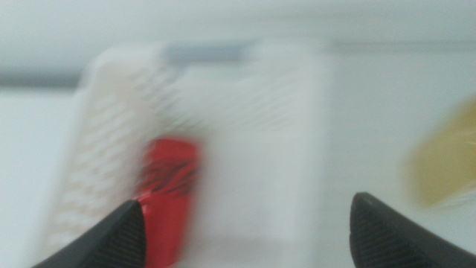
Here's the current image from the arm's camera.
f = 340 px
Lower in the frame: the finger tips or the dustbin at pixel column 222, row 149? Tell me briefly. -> The finger tips are lower in the frame.
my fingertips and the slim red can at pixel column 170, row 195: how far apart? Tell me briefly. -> 239 millimetres.
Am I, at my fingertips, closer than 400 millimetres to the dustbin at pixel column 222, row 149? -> Yes
